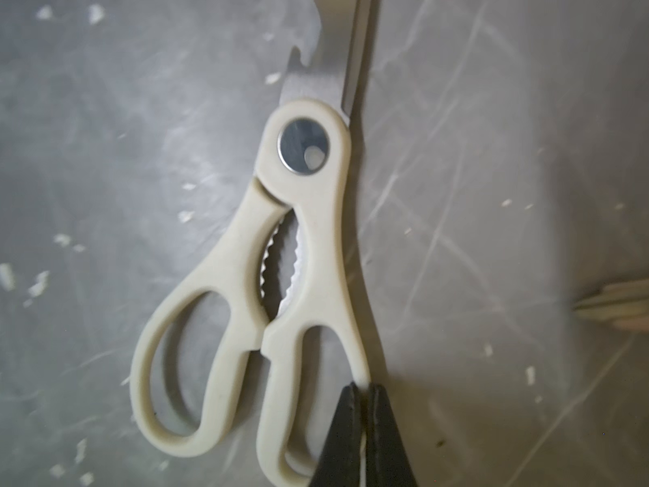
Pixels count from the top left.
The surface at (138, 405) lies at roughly 11.8 cm from the camera.
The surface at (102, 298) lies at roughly 12.2 cm from the camera.
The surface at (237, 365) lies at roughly 10.5 cm from the camera.
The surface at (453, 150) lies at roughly 9.0 cm from the camera.
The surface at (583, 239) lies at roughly 8.6 cm from the camera.
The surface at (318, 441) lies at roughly 10.9 cm from the camera.
